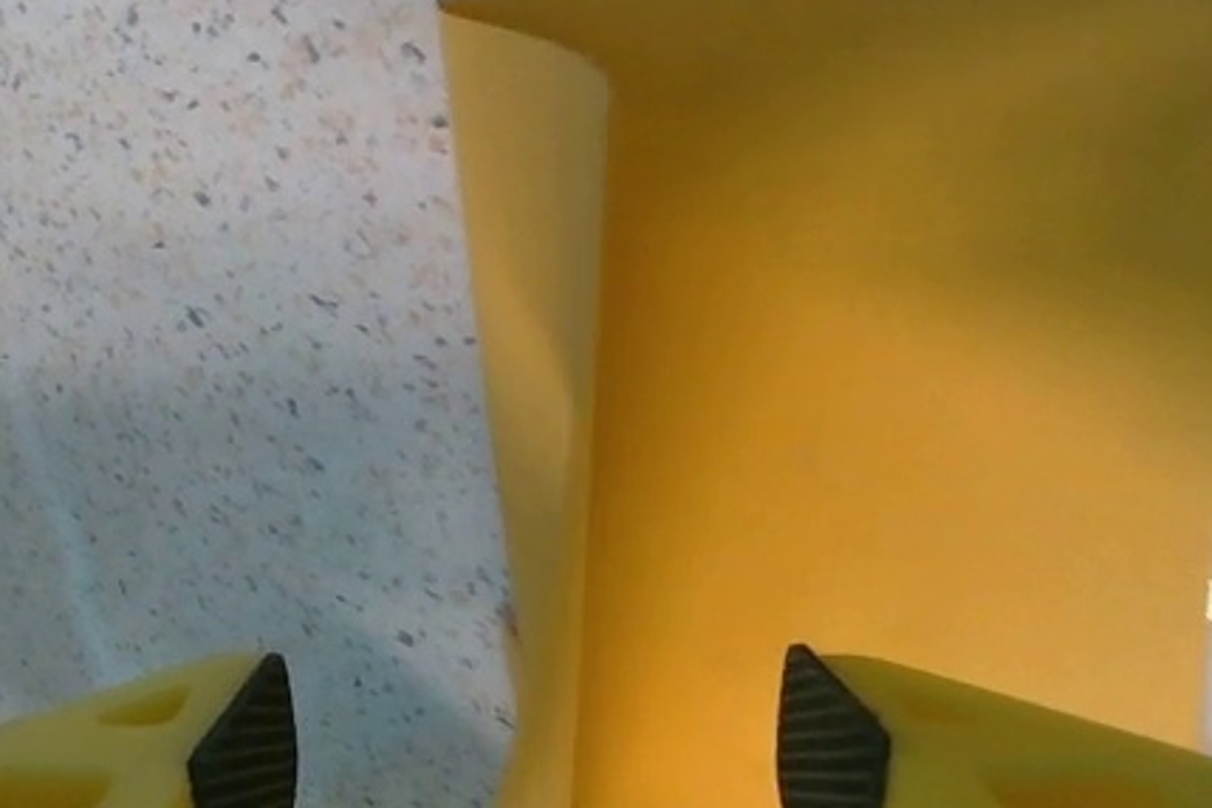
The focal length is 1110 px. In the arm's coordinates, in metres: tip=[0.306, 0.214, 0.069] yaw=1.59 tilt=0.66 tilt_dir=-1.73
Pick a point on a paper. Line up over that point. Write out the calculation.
Paper: pixel (908, 241)
Spot straight below the gripper: (818, 451)
Gap right in the image ≈ 0.008 m
Gap up in the image ≈ 0.028 m
Image right, in the arm's axes = (cos(yaw), sin(yaw)) = (cos(1.59), sin(1.59)) = (-0.019, 1.000)
Image up, in the arm's axes = (-sin(yaw), cos(yaw)) = (-1.000, -0.019)
Move = gap right × image right + gap up × image up = 0.008 × (-0.019, 1.000) + 0.028 × (-1.000, -0.019) = (-0.028, 0.007) m
Goal = tip + move = (0.306, 0.214) + (-0.028, 0.007) = (0.278, 0.221) m
Distance to move = √((-0.028)² + 0.007²) = 0.029 m
Lined up before the move (within 0.02 m)? 0.029 ≥ 0.02, so no
